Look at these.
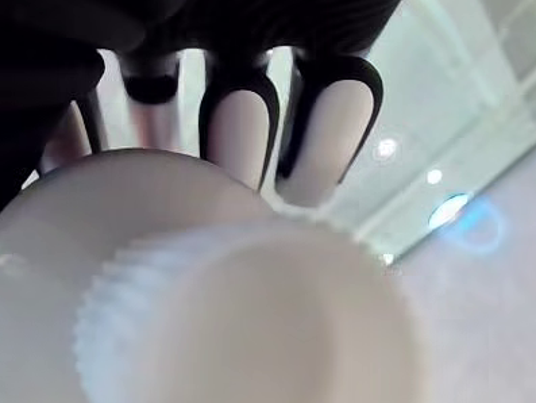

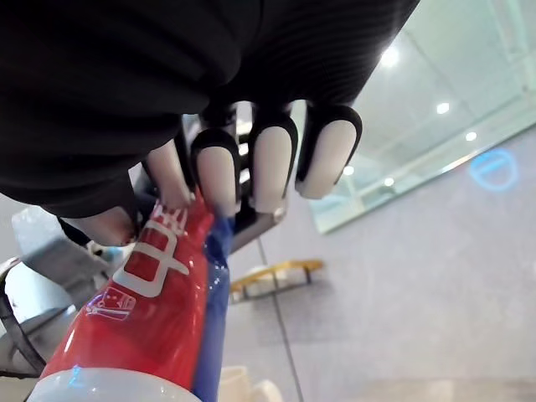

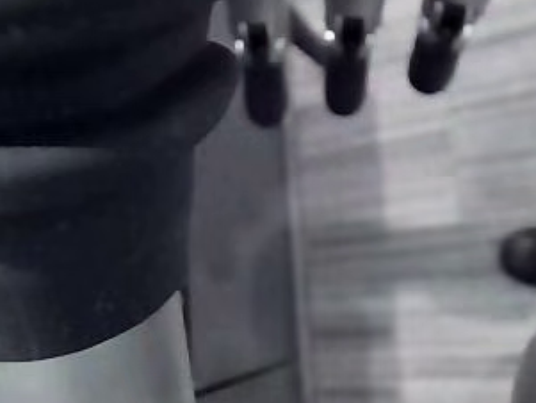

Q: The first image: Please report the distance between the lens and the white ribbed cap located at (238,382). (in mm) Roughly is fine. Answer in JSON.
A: {"estimate_mm": 49}
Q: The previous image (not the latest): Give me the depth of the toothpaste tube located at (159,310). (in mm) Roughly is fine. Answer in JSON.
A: {"estimate_mm": 71}
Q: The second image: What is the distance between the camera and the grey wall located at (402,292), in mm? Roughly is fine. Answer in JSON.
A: {"estimate_mm": 451}
